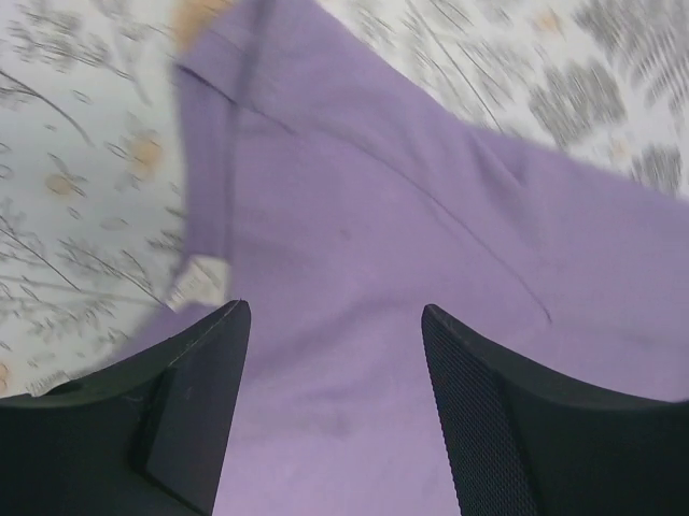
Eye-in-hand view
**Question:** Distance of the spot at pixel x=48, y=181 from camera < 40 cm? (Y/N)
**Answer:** Y.

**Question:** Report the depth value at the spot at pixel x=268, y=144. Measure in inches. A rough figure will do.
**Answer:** Looks like 9 in.

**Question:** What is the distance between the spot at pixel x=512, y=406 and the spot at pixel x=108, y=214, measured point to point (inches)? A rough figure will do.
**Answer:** That's roughly 8 in.

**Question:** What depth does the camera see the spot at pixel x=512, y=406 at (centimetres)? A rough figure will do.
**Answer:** Depth: 7 cm.

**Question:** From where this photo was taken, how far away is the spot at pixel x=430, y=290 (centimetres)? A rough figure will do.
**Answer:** 26 cm.

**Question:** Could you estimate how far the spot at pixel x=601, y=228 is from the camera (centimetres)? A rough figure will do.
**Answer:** The spot at pixel x=601, y=228 sits about 29 cm away.

